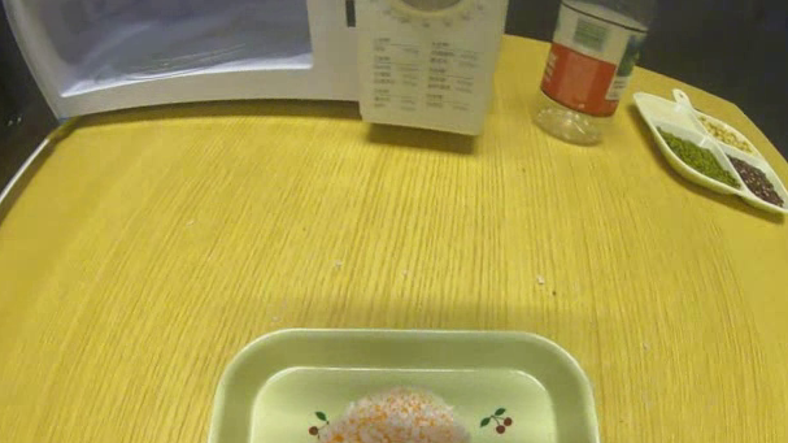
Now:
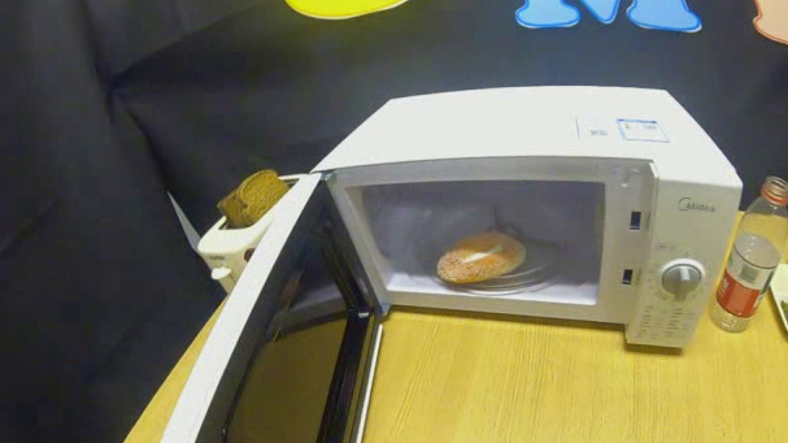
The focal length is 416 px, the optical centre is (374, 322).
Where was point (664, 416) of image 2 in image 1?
[413, 237]
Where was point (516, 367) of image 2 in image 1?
[175, 166]
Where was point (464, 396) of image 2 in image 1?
[91, 212]
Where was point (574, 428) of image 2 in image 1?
[224, 249]
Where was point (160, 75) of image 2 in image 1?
out of view
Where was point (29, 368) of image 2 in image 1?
out of view
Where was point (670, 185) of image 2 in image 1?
out of view
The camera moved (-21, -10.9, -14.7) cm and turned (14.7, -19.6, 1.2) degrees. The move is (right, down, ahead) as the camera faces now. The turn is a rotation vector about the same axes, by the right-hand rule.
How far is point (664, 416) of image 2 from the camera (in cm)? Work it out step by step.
In image 1: (413, 237)
Lens distortion: too large to triangulate
Estimated depth ≈ 34.8 cm
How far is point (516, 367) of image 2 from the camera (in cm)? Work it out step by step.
In image 1: (175, 166)
Lens distortion: too large to triangulate
Estimated depth ≈ 45.8 cm
